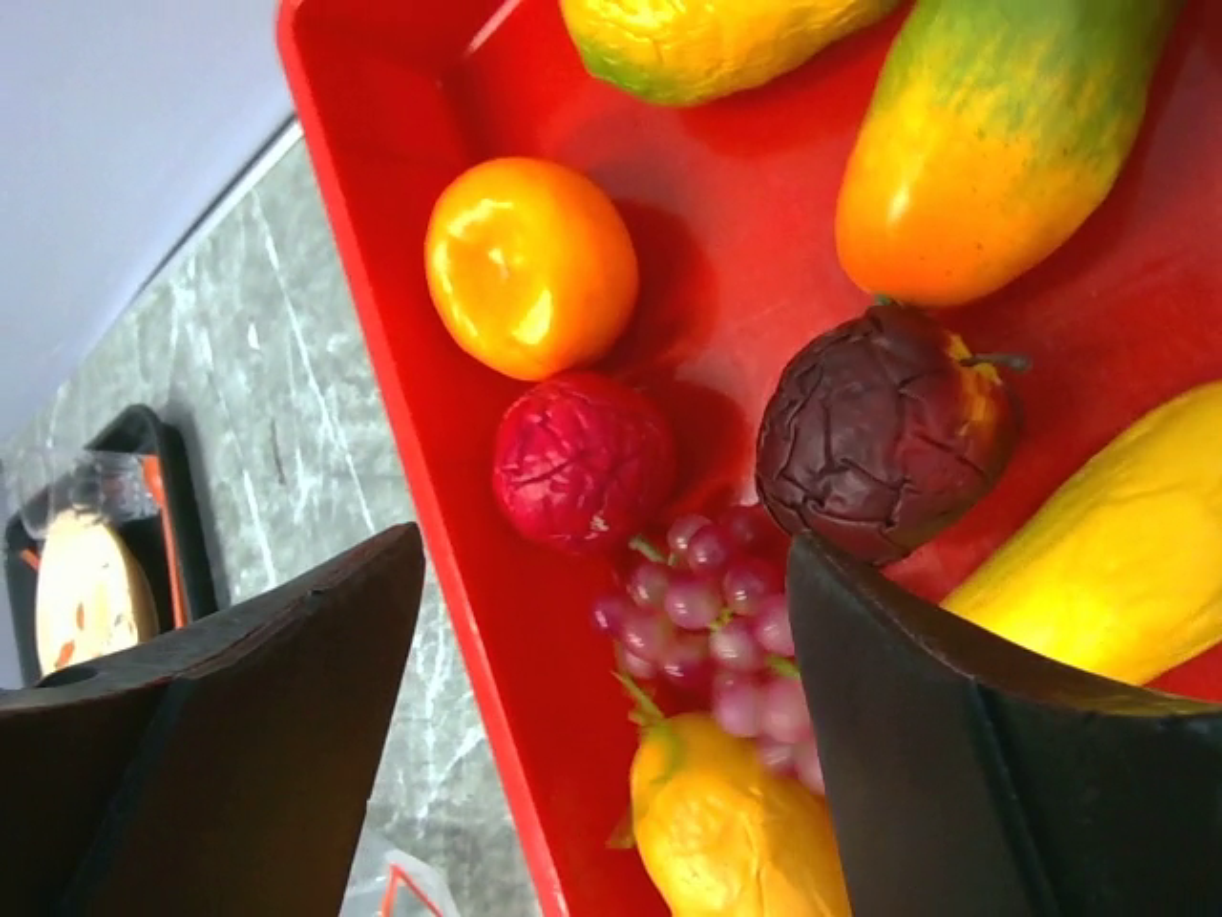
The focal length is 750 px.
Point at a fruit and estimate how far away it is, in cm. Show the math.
Pixel: (527, 247)
Edge pixels: (498, 160), (562, 370)
Apparent size = √((562 − 498)² + (370 − 160)²) = 220 px
Physical size ≈ 7.9 cm
Depth = focal length × physical size / apparent size = 750 × 7.9 / 220 = 26.9 cm
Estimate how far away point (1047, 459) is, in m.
0.221
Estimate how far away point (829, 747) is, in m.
0.118
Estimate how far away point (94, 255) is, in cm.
52.2
